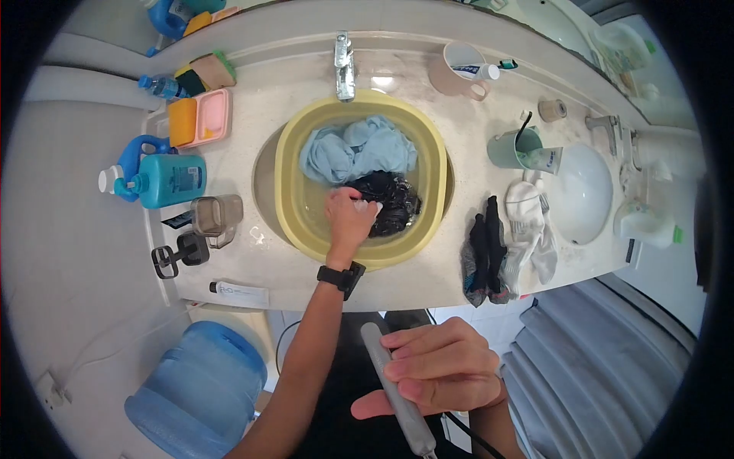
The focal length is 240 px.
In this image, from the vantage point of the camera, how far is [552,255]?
1.305ft

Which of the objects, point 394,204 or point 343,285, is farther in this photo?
point 394,204

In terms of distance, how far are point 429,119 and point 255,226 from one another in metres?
0.425

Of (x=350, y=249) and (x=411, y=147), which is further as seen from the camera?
(x=411, y=147)

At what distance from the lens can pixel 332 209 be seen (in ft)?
1.442

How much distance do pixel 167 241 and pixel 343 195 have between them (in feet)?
1.579

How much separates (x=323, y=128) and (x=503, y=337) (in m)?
1.939

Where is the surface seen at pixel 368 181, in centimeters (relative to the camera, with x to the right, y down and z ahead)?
(2.7, -10.8, 48.2)

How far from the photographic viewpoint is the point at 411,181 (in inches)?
19.77

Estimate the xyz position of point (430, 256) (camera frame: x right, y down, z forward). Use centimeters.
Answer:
(16.2, 5.0, 48.6)

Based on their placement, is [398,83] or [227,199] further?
[227,199]

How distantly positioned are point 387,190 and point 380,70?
25.8 centimetres

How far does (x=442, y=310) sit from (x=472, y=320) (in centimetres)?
25.7

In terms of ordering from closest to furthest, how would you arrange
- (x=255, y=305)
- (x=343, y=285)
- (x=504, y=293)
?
(x=343, y=285) → (x=504, y=293) → (x=255, y=305)

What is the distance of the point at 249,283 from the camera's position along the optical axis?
1.649ft

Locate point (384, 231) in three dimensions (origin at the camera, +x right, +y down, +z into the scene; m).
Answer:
(0.063, -0.005, 0.512)

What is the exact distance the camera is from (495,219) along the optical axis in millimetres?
425

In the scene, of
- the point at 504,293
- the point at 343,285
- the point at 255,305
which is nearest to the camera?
the point at 343,285

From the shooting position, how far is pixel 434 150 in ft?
1.410

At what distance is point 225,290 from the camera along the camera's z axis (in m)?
0.497

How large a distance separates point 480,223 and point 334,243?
0.973 feet

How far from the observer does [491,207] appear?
425 mm

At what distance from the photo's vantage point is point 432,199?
1.565 feet
